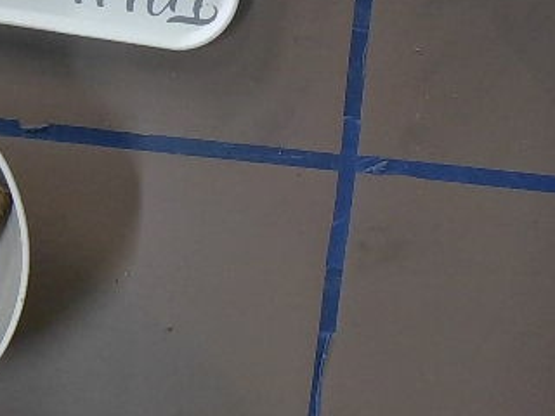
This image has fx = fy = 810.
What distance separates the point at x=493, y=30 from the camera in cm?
45.5 cm
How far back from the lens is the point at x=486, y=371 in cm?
48.1 cm
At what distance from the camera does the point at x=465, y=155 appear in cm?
46.5 cm
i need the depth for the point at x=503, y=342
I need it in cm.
47.8 cm
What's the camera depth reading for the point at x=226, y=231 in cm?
47.4 cm
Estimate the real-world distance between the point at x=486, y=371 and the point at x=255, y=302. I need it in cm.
14.4 cm
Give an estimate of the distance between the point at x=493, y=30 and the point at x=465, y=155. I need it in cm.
7.3 cm
